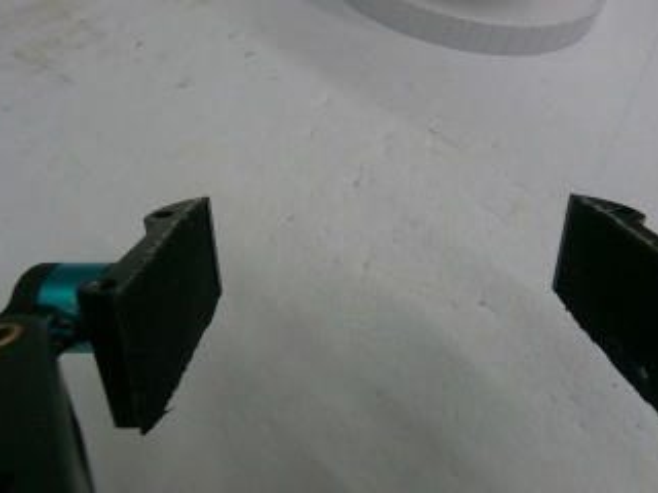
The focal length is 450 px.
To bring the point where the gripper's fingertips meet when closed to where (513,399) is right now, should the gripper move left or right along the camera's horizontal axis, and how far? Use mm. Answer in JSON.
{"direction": "right", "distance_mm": 36}

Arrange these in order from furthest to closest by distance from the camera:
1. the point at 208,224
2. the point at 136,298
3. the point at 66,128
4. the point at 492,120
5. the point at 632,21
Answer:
the point at 632,21, the point at 492,120, the point at 66,128, the point at 208,224, the point at 136,298

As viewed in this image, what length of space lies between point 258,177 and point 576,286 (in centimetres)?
10.3

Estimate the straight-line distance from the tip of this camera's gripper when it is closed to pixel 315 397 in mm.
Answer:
37

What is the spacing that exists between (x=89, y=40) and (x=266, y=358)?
0.154 meters

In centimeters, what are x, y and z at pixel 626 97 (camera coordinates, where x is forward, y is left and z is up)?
(20.3, -14.0, 7.0)

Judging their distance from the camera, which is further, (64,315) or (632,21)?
(632,21)

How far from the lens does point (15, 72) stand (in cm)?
17.0

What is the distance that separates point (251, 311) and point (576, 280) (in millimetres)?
82

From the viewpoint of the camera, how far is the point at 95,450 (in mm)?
103

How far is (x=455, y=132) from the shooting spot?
17.6 centimetres

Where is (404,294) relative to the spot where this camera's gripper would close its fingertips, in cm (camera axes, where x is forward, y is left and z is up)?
(2.2, -0.8, -0.8)

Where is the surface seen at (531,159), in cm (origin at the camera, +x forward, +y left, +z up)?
(17.2, -8.0, 3.5)

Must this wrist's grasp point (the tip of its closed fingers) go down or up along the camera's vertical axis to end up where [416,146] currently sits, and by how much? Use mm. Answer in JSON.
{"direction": "up", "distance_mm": 45}

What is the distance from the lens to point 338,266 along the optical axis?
0.449ft

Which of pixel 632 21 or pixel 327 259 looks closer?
pixel 327 259

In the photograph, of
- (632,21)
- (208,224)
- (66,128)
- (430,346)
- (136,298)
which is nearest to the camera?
(136,298)

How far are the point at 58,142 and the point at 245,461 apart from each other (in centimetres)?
12.1

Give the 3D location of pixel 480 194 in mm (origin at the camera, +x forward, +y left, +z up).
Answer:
(159, -55, 19)

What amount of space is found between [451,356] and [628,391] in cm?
5.2

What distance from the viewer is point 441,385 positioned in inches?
4.69

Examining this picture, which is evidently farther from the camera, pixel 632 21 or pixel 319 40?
pixel 632 21

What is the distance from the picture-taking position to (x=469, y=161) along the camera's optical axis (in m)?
0.168

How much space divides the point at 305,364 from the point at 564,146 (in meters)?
0.139

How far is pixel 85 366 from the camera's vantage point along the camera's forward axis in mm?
110

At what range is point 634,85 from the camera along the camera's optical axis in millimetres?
209

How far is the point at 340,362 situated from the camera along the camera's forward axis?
120 mm
